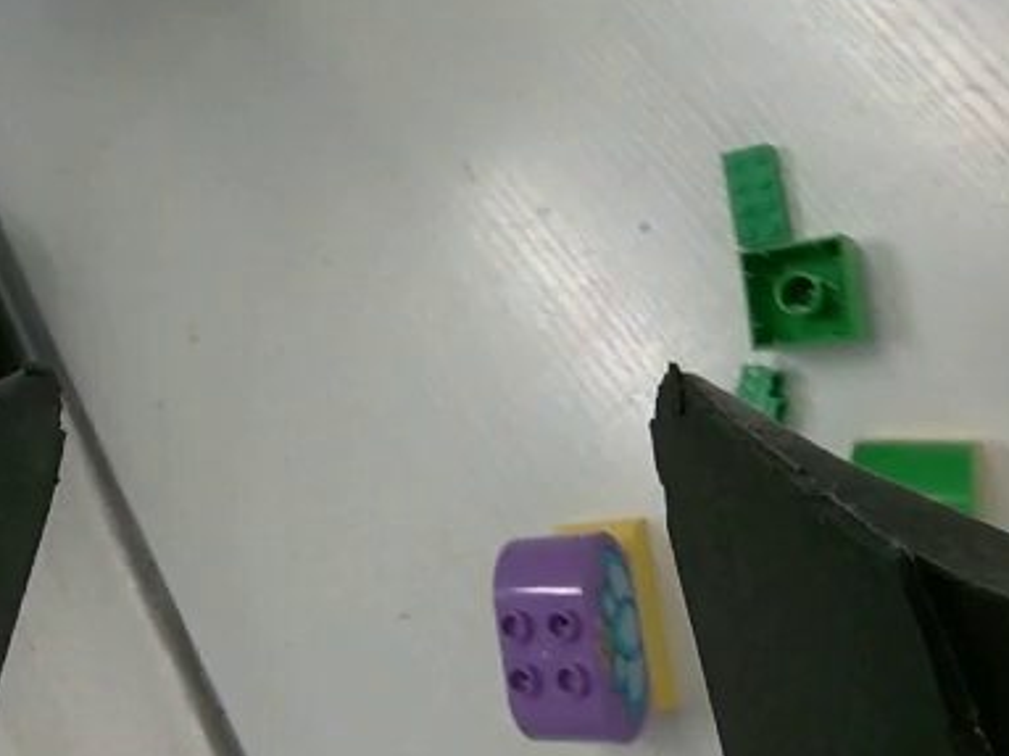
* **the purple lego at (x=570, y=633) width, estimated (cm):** 5
